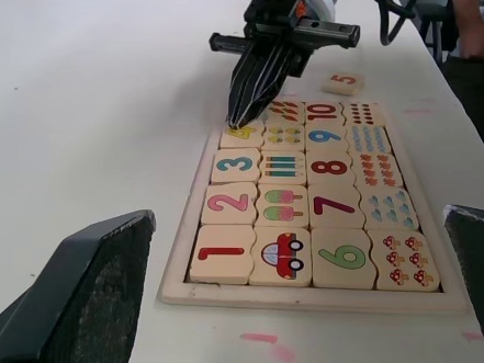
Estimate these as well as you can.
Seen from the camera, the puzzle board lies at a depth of twenty-three centimetres.
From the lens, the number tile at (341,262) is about twenty centimetres away.
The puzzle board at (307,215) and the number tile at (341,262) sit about four centimetres from each other.
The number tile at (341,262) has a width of three centimetres.
